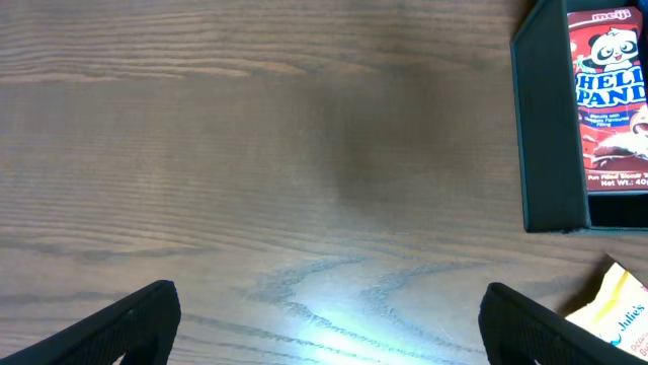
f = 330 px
**Distance of the surface at (x=336, y=73) from the lens in cm? Roughly is fine. Write numbers in words.**
Thirty-three centimetres

**Range to the surface at (x=396, y=168) in cm? Roughly is fine. Write numbers in words.**
Thirty-one centimetres

**distance from camera to the surface at (x=591, y=247) in cm? Roughly is fine. Write numbers in words.**
Twenty-seven centimetres

**How far apart, point to point, are the surface at (x=350, y=67) and the surface at (x=557, y=142) in cm? Roughly is fine. Write numbers in words.**
Nineteen centimetres

**Find the depth of the surface at (x=350, y=67). Measure in cm. Roughly is fine. Write numbers in words.**
Thirty-three centimetres

**Report the depth value at the surface at (x=557, y=142). Measure in cm. Roughly is fine. Write numbers in words.**
Twenty-four centimetres

